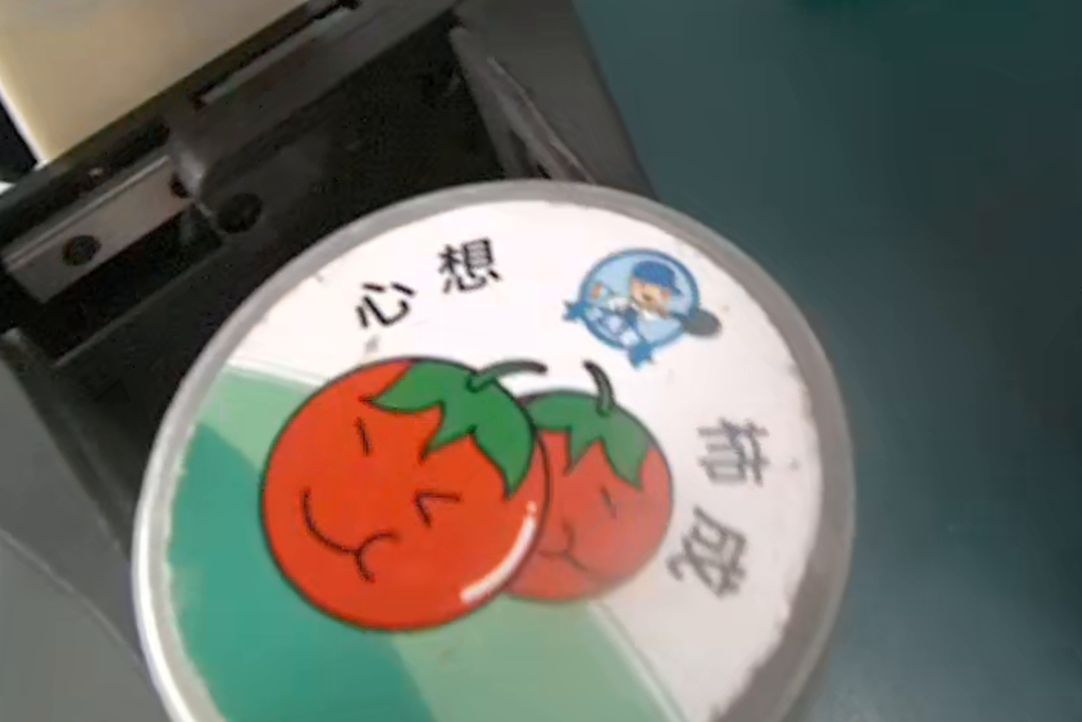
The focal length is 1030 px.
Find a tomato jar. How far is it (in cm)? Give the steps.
Position in the image: (499, 463)
Endpoints: (146, 478), (812, 679)
Span in the image = √((812 − 146)² + (679 − 478)²) = 696 px
Physical span ≈ 6.7 cm
Distance = focal length × physical span / span in the image = 1030 × 6.7 / 696 = 9.9 cm
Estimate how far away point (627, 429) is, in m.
0.107
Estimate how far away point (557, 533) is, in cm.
10.0
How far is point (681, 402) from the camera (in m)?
0.108
